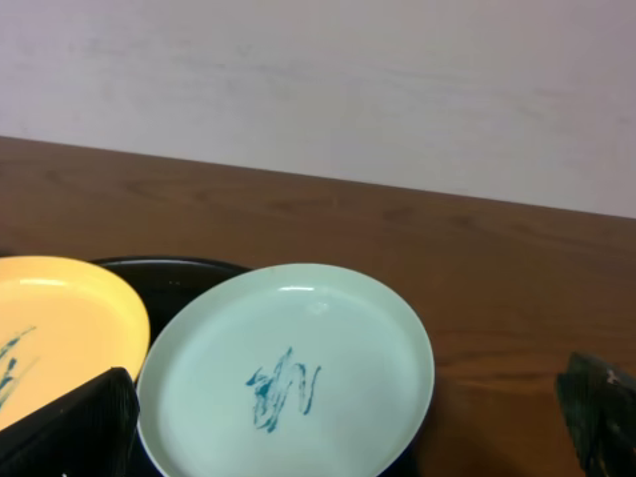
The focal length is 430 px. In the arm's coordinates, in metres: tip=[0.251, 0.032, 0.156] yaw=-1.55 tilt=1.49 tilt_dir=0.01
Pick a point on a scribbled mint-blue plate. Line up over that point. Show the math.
Scribbled mint-blue plate: at (288, 377)
Going straight down, the gripper lands: below the picture
Error right in the picture ≈ -0.018 m
Error up in the picture ≈ 0.132 m
Picture right, in the arm's axes = (cos(yaw), sin(yaw)) = (cos(-1.55), sin(-1.55)) = (0.021, -1.000)
Picture up, in the arm's axes = (-sin(yaw), cos(yaw)) = (1.000, 0.021)
Move = error right * picture right + error up * picture up = -0.018 * (0.021, -1.000) + 0.132 * (1.000, 0.021) = (0.132, 0.021) m
Target = tip + move = (0.251, 0.032) + (0.132, 0.021) = (0.383, 0.053) m
Distance to move = sqrt(0.132^2 + 0.021^2) = 0.134 m
Lined up to begin with (within 0.02 m)? 0.134 >= 0.02, so no
